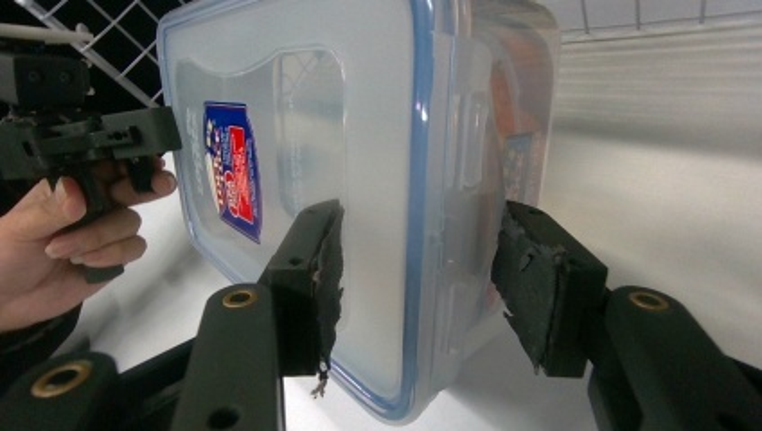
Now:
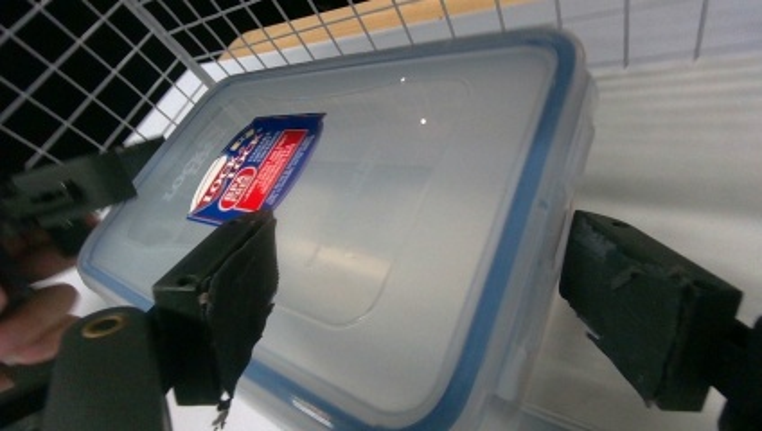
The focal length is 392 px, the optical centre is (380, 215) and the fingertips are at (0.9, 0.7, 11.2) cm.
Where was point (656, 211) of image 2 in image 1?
[667, 153]
